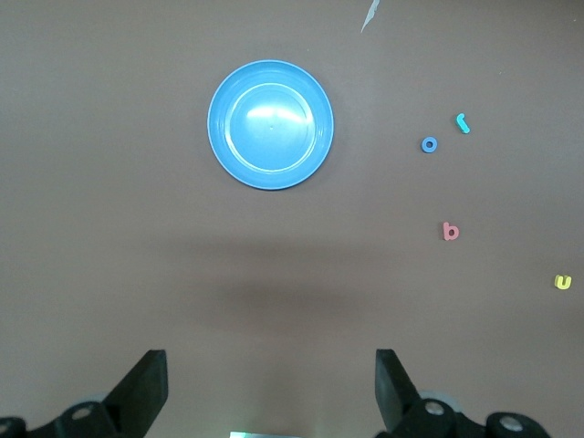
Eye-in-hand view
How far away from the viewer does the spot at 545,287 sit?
62.2 centimetres
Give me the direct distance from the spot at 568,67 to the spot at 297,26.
43.6 centimetres
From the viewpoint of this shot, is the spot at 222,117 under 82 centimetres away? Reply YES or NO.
YES
